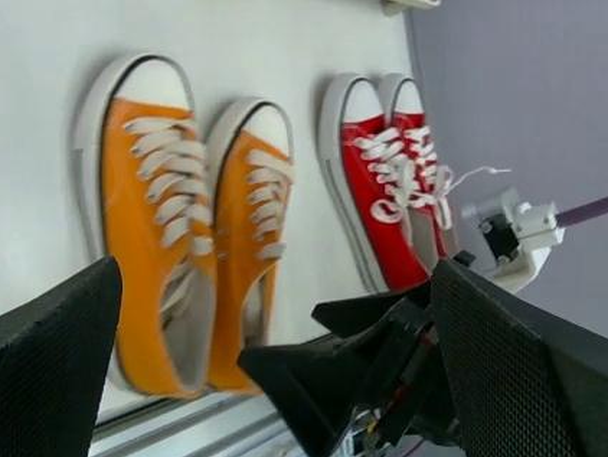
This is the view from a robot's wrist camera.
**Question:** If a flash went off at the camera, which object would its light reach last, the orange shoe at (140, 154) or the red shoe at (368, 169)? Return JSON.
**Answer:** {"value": "the red shoe"}

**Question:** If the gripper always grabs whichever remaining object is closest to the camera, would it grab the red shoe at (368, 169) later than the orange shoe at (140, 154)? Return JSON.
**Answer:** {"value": "yes"}

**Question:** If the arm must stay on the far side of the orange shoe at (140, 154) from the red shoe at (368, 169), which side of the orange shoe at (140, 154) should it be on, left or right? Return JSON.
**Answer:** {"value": "left"}

